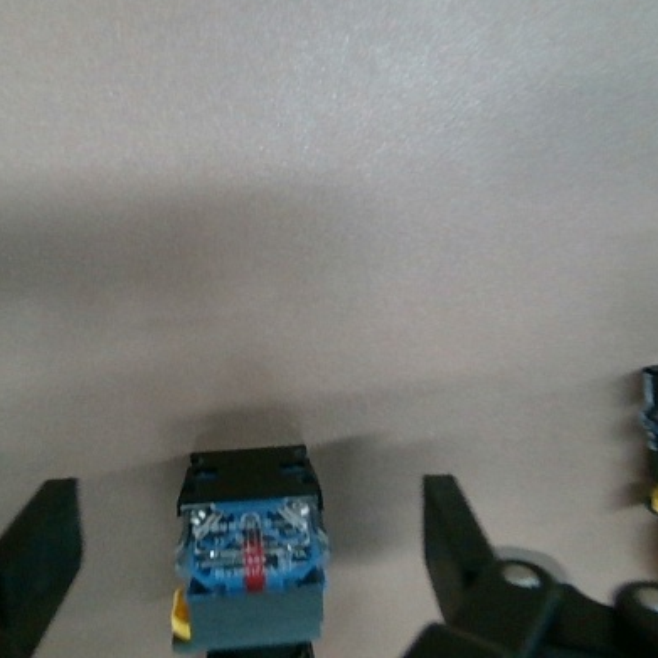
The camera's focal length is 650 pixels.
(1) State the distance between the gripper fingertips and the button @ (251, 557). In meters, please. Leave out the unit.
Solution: 0.017
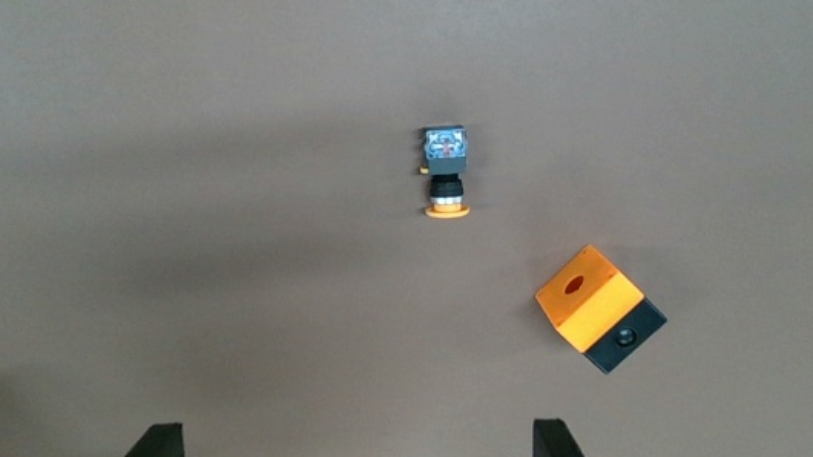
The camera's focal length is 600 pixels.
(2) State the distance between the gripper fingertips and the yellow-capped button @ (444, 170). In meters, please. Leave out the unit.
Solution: 0.356
